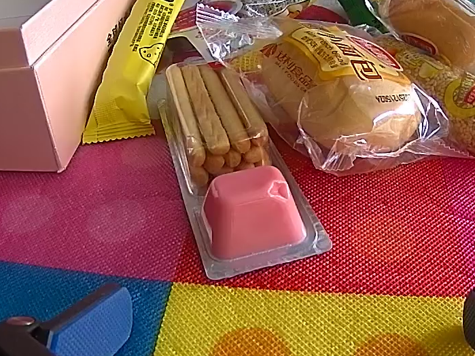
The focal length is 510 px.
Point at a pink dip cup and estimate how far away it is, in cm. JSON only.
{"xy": [246, 179], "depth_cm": 17.2}
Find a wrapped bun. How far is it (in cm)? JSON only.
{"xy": [345, 98], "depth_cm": 18.5}
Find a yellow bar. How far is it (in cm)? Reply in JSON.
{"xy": [145, 50], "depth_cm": 23.8}
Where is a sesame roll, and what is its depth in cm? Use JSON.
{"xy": [466, 98], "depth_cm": 21.5}
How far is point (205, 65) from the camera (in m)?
0.230
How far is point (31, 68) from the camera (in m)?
0.171
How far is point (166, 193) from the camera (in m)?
0.197
